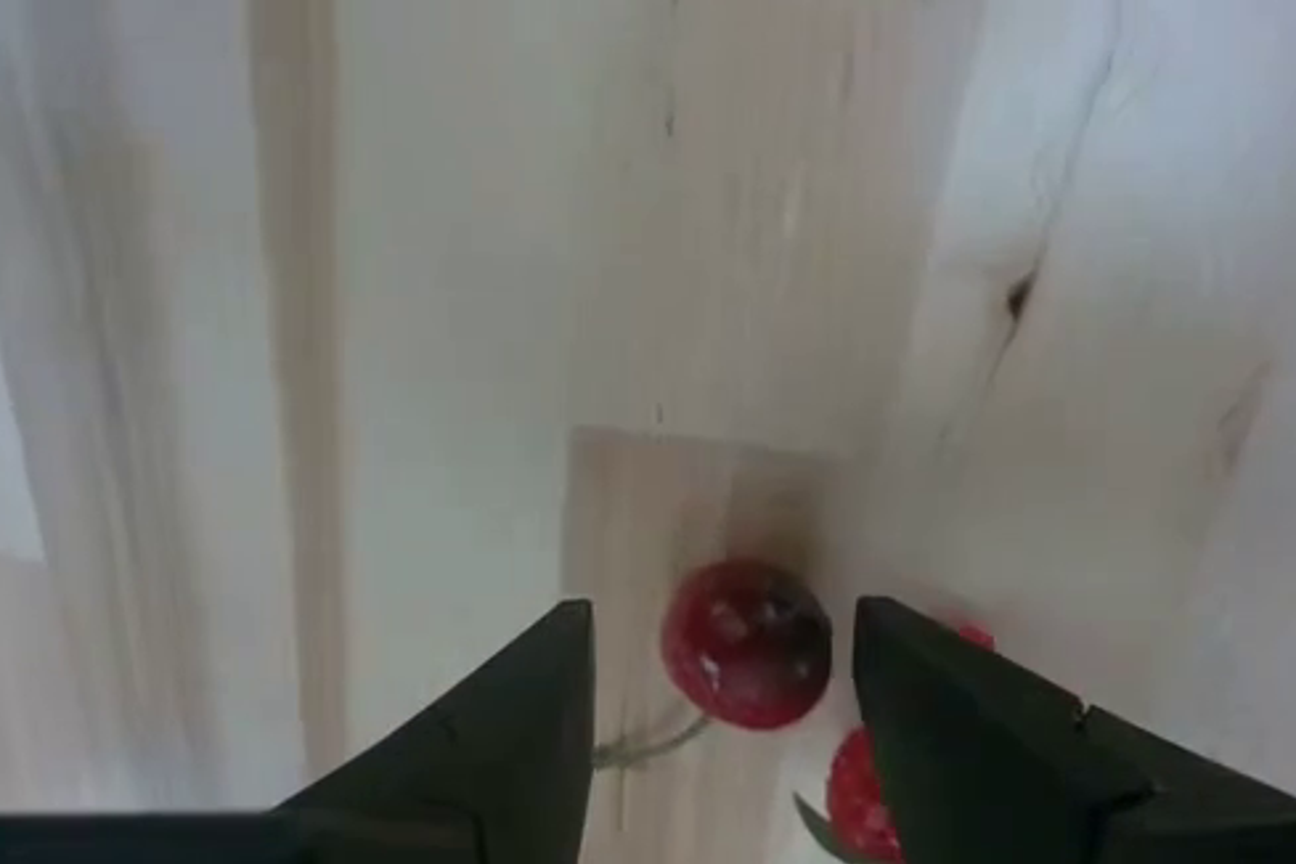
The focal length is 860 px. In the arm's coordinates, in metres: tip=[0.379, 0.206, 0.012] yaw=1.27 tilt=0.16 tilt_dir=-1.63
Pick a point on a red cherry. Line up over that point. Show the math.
Red cherry: pixel (746, 640)
Where the gripper would land: (730, 602)
Offset right in the picture: about 0.003 m
Offset up in the picture: about -0.003 m
Picture right, in the arm's axes = (cos(yaw), sin(yaw)) = (cos(1.27), sin(1.27)) = (0.296, 0.955)
Picture up, in the arm's axes = (-sin(yaw), cos(yaw)) = (-0.955, 0.296)
Move = offset right * picture right + offset up * picture up = 0.003 * (0.296, 0.955) + (-0.003) * (-0.955, 0.296) = (0.004, 0.002) m
New position = tip + move = (0.379, 0.206) + (0.004, 0.002) = (0.383, 0.208) m
Distance to move = sqrt(0.004^2 + 0.002^2) = 0.004 m
Lined up before moving (within 0.02 m)? 0.004 < 0.02, so yes
